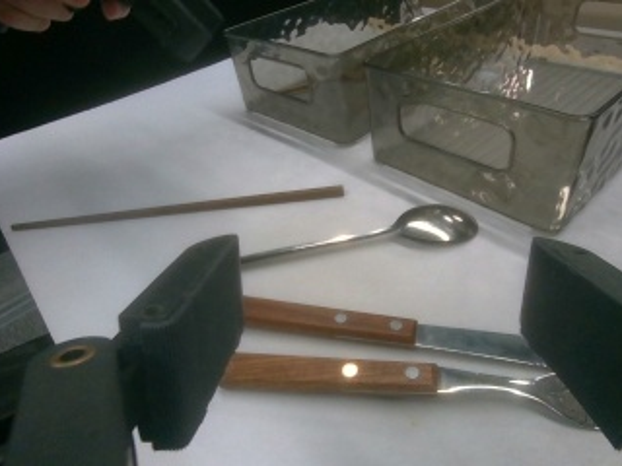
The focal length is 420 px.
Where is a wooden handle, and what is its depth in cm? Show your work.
Position in the image: (257, 371)
Endpoints: (329, 390), (330, 357)
Apparent size = √((330 − 329)² + (390 − 357)²) = 33 px
Physical size ≈ 1.4 cm
Distance from the camera = focal length × physical size ÷ apparent size = 420 × 1.4 ÷ 33 = 17.8 cm
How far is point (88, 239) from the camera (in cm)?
29.8
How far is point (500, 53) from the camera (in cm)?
41.4
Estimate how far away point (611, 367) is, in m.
0.075
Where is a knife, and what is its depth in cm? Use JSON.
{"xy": [271, 315], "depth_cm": 21.6}
